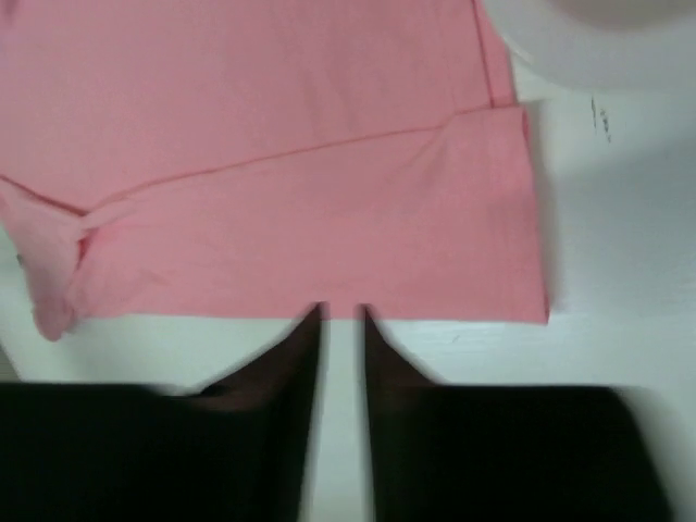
Which is further into the scene, the point at (672, 290) or the point at (232, 40)? the point at (232, 40)
Tell me the distance from the camera to the point at (20, 214). No need to be exact. Spell it out. fifty-one centimetres
The point at (213, 140): less than 78 centimetres from camera? yep
Please determine whether the point at (252, 46) is closer to the camera than the point at (109, 253). yep
Please compute the straight-line distance between the point at (232, 40) and the point at (109, 253). No need to be exact. Spell it out. twenty-eight centimetres
